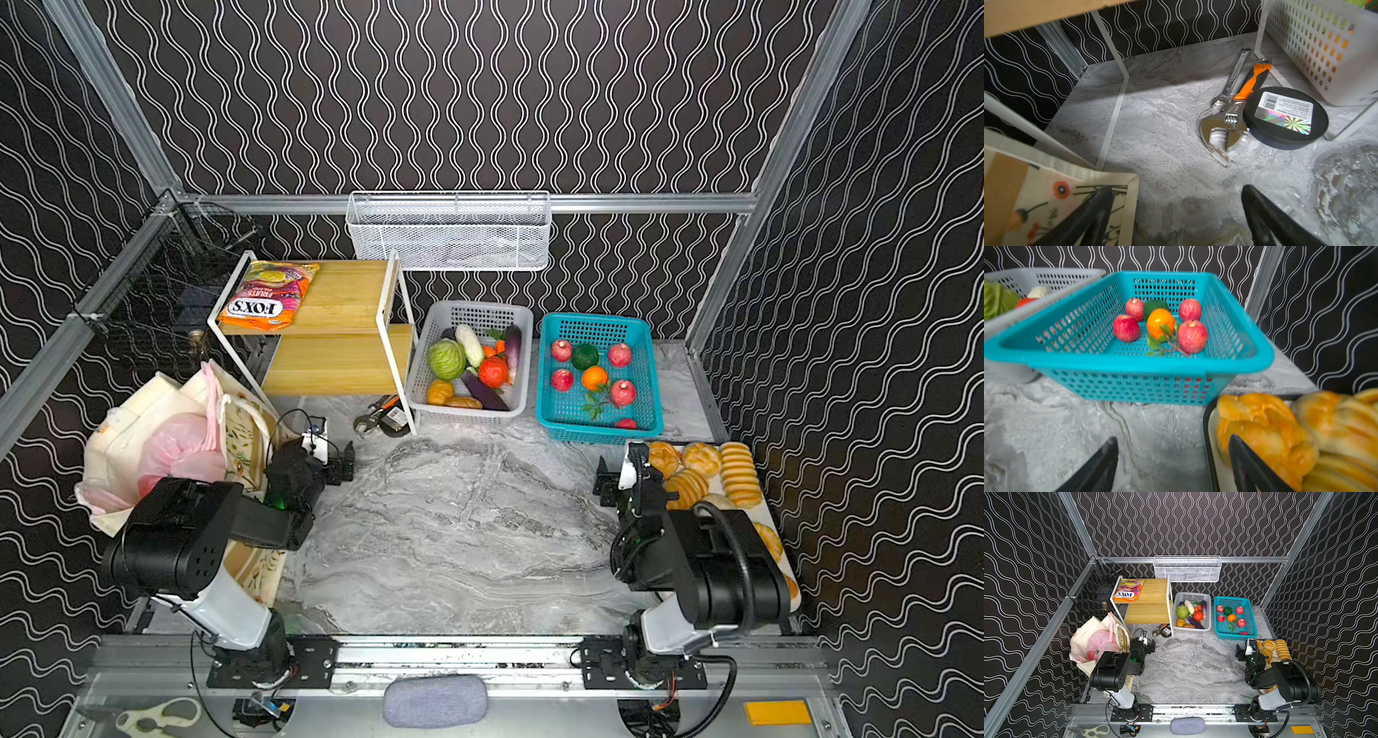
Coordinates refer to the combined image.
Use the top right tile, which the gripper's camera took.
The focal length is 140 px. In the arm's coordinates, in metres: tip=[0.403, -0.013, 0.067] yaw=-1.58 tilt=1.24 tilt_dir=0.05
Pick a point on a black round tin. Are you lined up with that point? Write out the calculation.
Black round tin: pixel (1287, 119)
Where the gripper would land if lowered straight down: (1186, 213)
Error right in the image ≈ 0.123 m
Error up in the image ≈ 0.076 m
Image right, in the arm's axes = (cos(yaw), sin(yaw)) = (cos(-1.58), sin(-1.58)) = (-0.009, -1.000)
Image up, in the arm's axes = (-sin(yaw), cos(yaw)) = (1.000, -0.009)
Move = error right * image right + error up * image up = 0.123 * (-0.009, -1.000) + 0.076 * (1.000, -0.009) = (0.075, -0.124) m
New position = tip + move = (0.403, -0.013) + (0.075, -0.124) = (0.478, -0.137) m
Length of the move = sqrt(0.075^2 + (-0.124)^2) = 0.145 m
Lined up (within 0.02 m)? 0.145 >= 0.02, so no
